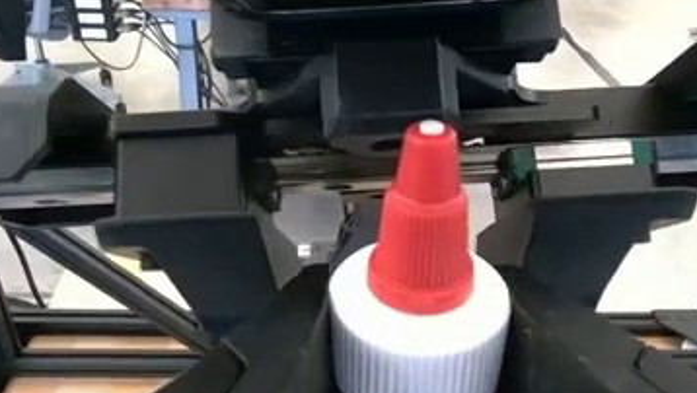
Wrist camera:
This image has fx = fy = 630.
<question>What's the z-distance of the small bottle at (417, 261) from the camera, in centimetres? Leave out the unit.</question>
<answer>8.4</answer>
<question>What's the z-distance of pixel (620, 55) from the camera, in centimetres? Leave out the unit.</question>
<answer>366.3</answer>
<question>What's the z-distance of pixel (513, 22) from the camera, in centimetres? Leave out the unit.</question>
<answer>10.7</answer>
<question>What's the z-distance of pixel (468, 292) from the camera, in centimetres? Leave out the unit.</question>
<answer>8.7</answer>
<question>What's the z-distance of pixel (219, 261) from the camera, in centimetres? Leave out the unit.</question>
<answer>11.1</answer>
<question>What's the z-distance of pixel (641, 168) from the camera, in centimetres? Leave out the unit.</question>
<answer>11.5</answer>
